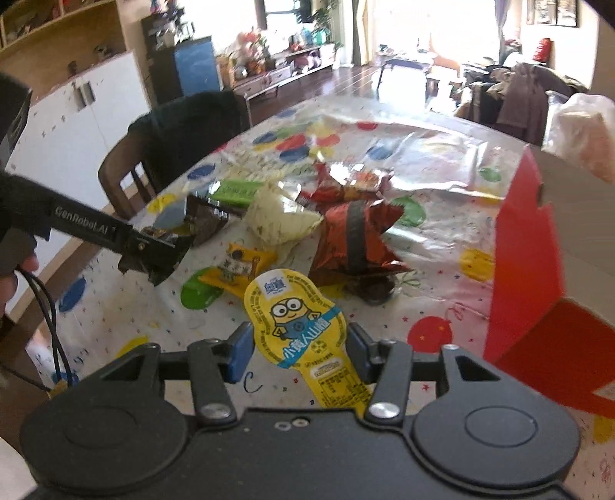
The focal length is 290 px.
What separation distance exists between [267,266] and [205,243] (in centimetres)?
8.6

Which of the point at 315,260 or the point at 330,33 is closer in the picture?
the point at 315,260

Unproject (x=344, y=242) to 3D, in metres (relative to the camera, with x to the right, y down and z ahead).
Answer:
(0.033, -0.015, 0.221)

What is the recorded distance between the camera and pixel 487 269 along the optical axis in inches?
9.66

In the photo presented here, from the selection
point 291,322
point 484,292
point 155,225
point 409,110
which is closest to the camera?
point 291,322

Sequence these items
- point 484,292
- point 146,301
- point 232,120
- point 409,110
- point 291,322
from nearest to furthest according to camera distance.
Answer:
1. point 291,322
2. point 484,292
3. point 146,301
4. point 409,110
5. point 232,120

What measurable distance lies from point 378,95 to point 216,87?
1.90 m

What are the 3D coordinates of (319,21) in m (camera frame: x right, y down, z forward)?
(0.267, -3.623, 3.175)

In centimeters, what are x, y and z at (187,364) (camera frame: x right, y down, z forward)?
(-3.6, 3.2, 8.2)

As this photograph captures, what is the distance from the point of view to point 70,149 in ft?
3.94

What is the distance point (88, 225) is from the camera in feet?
0.40

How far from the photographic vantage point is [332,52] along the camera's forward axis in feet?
11.35

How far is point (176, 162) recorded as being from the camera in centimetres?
61.5

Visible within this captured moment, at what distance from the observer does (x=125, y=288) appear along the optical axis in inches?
10.41

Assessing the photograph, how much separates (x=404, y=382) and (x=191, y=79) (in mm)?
2418

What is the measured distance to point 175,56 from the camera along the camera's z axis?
60.91 inches

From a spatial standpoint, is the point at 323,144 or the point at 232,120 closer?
the point at 323,144

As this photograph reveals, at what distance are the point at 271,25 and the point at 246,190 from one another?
367.8 cm

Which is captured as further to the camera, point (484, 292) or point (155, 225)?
point (155, 225)

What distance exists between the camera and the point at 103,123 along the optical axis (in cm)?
133.8

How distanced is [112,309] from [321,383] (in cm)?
23.6

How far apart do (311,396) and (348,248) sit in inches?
4.48

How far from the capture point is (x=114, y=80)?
1.26 metres
